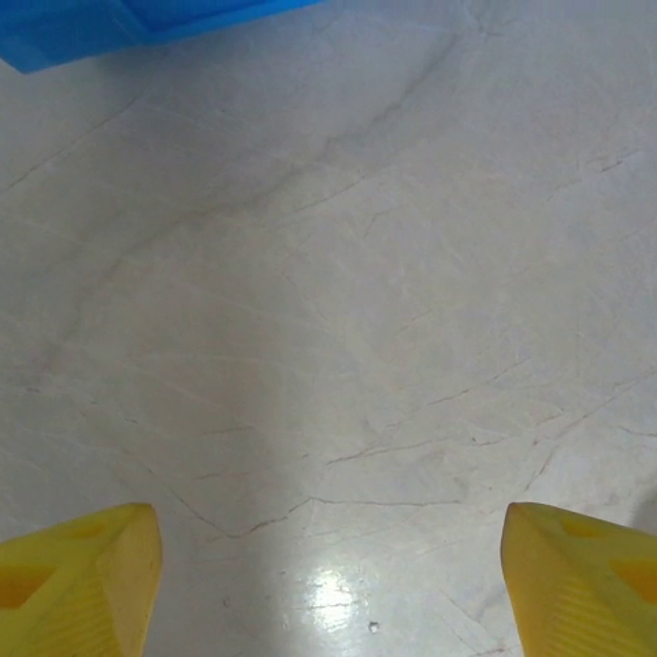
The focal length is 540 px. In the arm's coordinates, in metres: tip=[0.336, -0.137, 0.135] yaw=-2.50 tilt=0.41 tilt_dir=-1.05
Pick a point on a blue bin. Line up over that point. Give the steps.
Blue bin: pixel (37, 34)
Spot straight below the gripper: (313, 406)
Offset right in the picture ≈ -0.076 m
Offset up in the picture ≈ 0.115 m
Picture right, in the arm's axes = (cos(yaw), sin(yaw)) = (cos(-2.50), sin(-2.50)) = (-0.801, -0.598)
Picture up, in the arm's axes = (-sin(yaw), cos(yaw)) = (0.598, -0.801)
Move = offset right · picture right + offset up · picture up = -0.076 · (-0.801, -0.598) + 0.115 · (0.598, -0.801) = (0.130, -0.047) m
Target = tip + move = (0.336, -0.137) + (0.130, -0.047) = (0.466, -0.184) m
Length of the move = √(0.130² + (-0.047)²) = 0.138 m
Lined up before the move (within 0.02 m)? 0.138 ≥ 0.02, so no
